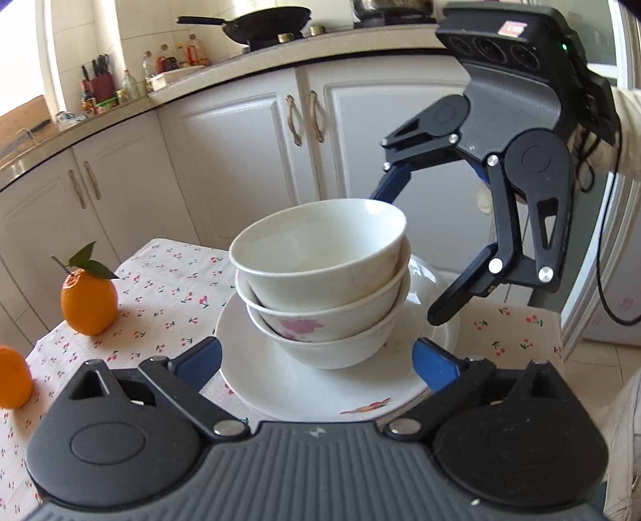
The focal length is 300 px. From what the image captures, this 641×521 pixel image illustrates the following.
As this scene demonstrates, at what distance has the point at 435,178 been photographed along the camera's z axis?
0.670 meters

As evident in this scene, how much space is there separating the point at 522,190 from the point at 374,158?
0.634 metres

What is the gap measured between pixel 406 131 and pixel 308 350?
17.8 centimetres

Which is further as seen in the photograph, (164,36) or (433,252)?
(164,36)

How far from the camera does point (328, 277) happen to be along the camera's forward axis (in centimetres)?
13.5

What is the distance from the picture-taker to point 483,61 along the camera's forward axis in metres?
0.128

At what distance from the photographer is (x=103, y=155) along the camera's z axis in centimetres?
76.2

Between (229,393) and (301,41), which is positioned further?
(301,41)

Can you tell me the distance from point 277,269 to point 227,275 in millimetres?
169

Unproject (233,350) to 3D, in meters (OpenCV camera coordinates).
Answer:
(-0.064, 0.061, 0.214)

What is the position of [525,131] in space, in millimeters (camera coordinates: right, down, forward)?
(116, -77, 124)

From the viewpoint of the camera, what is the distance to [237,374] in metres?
0.195

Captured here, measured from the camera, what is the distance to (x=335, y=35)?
0.501m

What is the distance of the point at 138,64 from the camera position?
91.5cm

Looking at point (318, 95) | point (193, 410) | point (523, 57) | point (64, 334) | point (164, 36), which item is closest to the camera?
point (193, 410)

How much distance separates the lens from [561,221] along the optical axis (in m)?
0.101

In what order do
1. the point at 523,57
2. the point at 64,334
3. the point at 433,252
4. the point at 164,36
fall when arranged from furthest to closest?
the point at 164,36
the point at 433,252
the point at 64,334
the point at 523,57

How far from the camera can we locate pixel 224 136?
0.853 metres

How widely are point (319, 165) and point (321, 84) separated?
230mm

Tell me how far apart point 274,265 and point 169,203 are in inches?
41.97

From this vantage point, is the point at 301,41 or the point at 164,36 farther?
the point at 164,36

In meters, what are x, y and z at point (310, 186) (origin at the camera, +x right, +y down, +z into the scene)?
(-0.020, -0.238, 0.836)

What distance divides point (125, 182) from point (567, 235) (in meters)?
1.147
